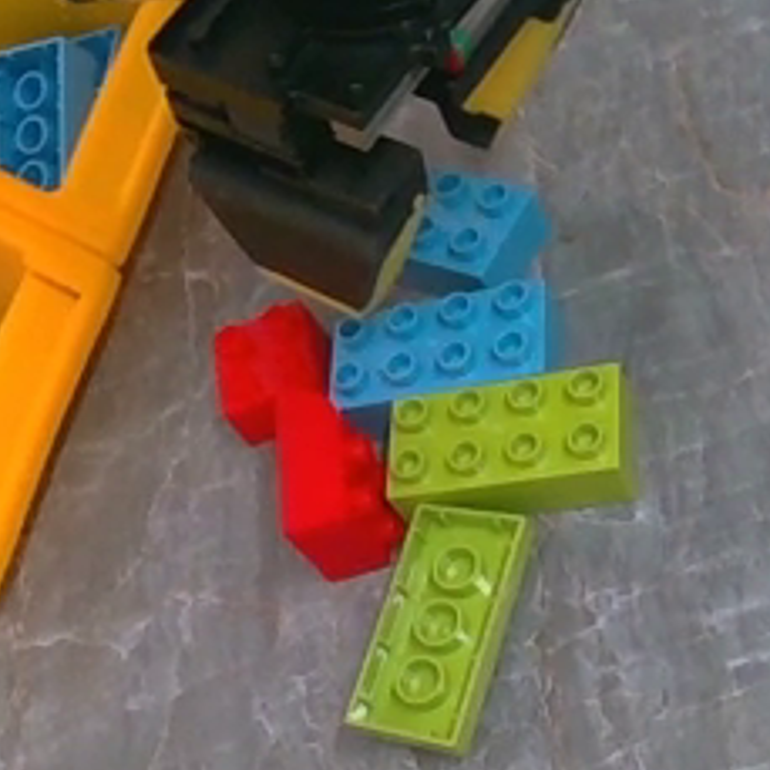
Operator: Picture this frame reflected across its vertical center line. On which side of the light blue lego at (475, 337), right or left, does the red lego brick at (341, 522) land?
Robot: right
Operator: If the arm is centered on the light blue lego at (475, 337) and needs to be centered on the red lego brick at (341, 522), does it move right or left in the camera view?
Robot: left
